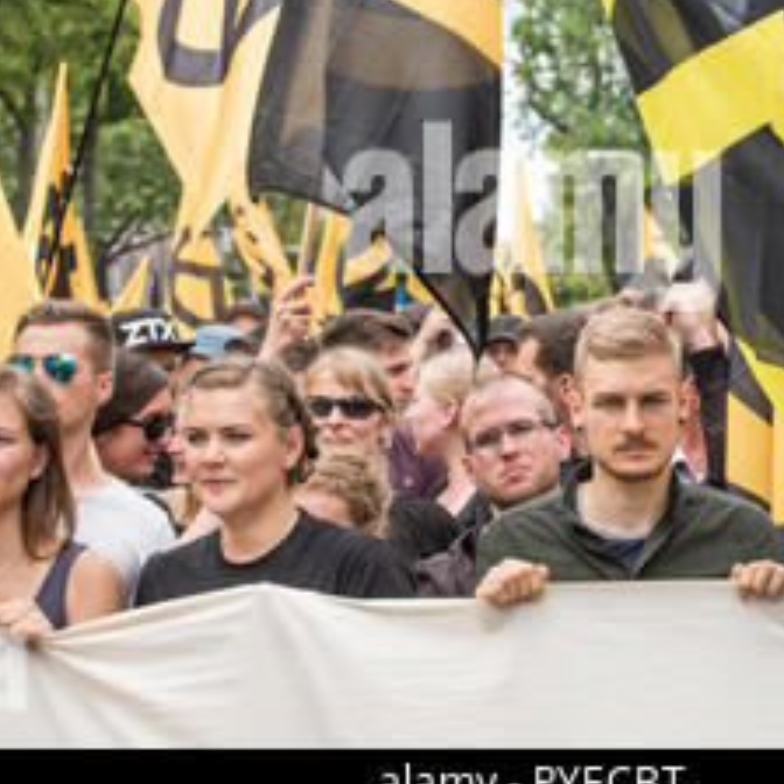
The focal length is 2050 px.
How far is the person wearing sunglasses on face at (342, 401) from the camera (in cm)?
593.8
